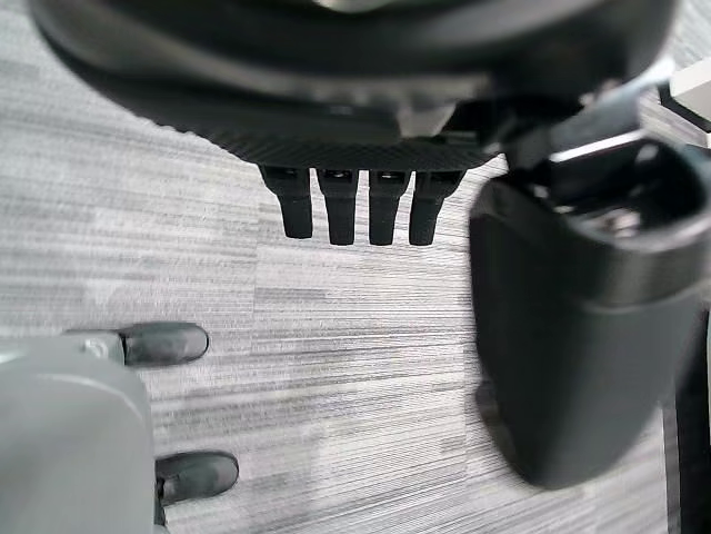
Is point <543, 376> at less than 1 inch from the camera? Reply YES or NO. NO
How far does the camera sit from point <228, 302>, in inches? 22 inches
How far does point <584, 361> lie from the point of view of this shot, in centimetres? 7 centimetres
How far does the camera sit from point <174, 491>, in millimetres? 478 millimetres
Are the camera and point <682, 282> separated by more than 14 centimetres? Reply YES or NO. NO
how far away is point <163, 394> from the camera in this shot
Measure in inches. 20 inches
